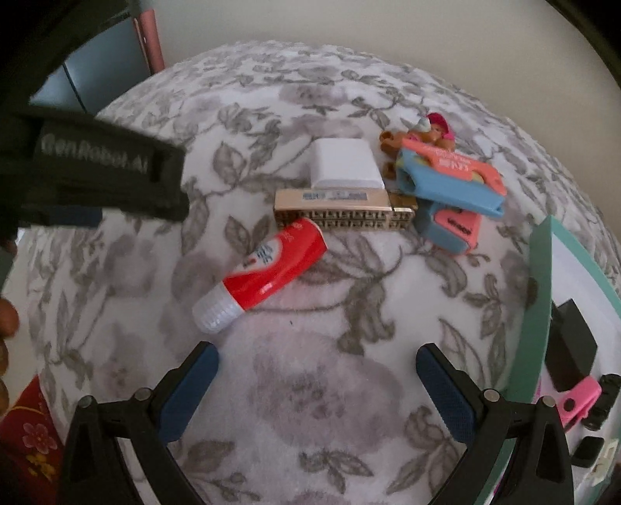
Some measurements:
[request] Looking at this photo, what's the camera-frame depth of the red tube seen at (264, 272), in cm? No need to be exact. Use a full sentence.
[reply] Relative to the camera, the red tube seen at (264, 272) sits at a depth of 11 cm.
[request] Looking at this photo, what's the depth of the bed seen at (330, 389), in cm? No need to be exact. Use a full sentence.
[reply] Relative to the camera, the bed seen at (330, 389) sits at a depth of 10 cm.
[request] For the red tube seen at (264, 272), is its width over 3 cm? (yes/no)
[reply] No.
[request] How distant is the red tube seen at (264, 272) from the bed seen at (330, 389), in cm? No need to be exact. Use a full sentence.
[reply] The distance of the bed seen at (330, 389) from the red tube seen at (264, 272) is about 6 cm.
